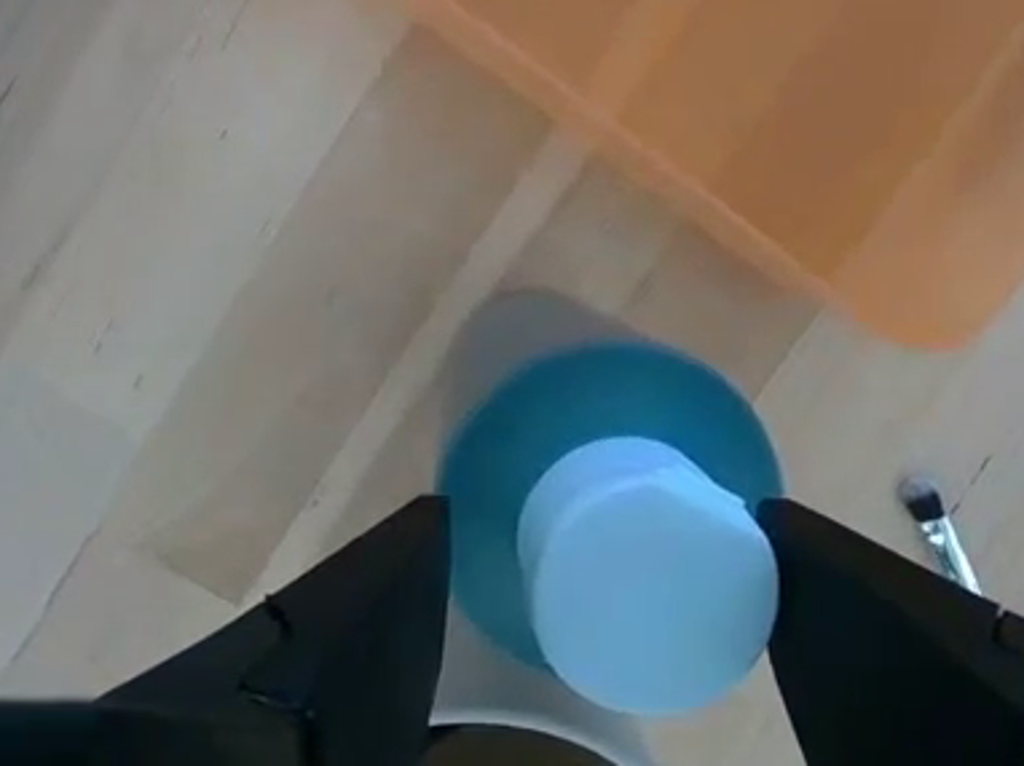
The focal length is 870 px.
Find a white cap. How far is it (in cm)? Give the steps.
Pixel: (647, 558)
Endpoints: (529, 597), (769, 551)
Size in the image = √((769 − 529)² + (597 − 551)²) = 244 px
Actual size ≈ 2.6 cm
Distance from the camera = focal length × actual size / size in the image = 870 × 2.6 / 244 = 9.3 cm
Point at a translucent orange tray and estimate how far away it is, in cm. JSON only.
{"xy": [867, 65], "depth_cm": 24.3}
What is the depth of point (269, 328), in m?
0.243
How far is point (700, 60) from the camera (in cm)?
23.9
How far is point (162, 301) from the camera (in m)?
0.240
